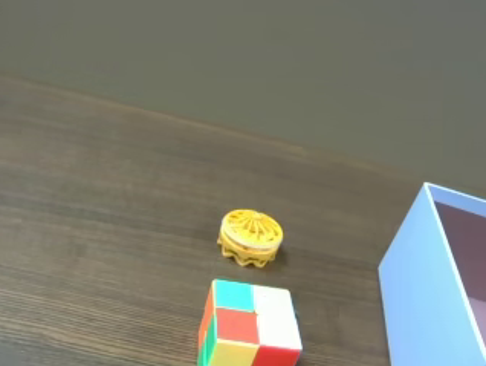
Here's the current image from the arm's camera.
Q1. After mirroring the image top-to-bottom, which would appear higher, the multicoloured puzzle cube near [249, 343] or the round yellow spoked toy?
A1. The multicoloured puzzle cube

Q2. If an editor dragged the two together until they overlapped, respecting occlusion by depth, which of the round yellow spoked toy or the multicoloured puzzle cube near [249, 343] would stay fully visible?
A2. The multicoloured puzzle cube

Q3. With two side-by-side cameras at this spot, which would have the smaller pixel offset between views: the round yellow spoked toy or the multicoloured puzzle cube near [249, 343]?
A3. The round yellow spoked toy

